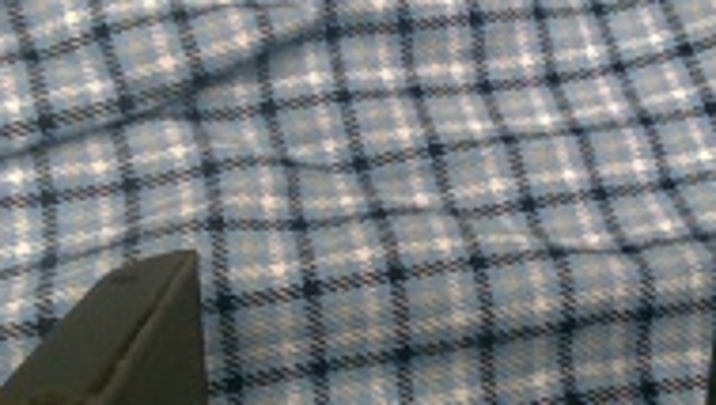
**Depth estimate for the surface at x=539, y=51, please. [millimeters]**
161 mm or so.

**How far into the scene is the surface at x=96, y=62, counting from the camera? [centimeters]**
Around 14.7 cm.

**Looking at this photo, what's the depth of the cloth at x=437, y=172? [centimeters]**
The cloth at x=437, y=172 sits about 15.2 cm away.

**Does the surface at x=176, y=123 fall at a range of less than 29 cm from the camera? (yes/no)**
Yes

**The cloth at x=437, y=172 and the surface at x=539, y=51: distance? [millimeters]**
About 33 mm apart.

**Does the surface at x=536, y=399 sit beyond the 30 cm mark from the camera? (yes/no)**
No

